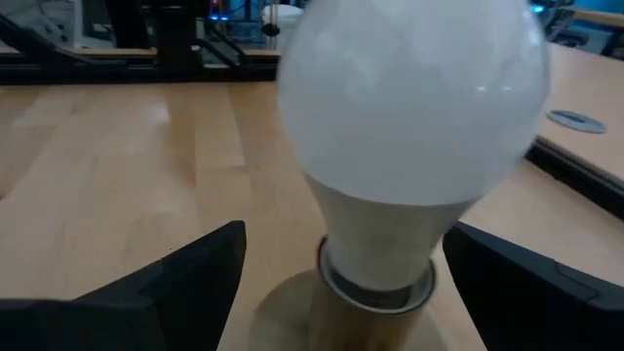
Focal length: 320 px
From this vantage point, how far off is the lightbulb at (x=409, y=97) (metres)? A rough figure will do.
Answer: 0.06 metres
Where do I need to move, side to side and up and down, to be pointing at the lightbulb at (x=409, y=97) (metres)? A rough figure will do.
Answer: 0.01 metres right and 0.05 metres up
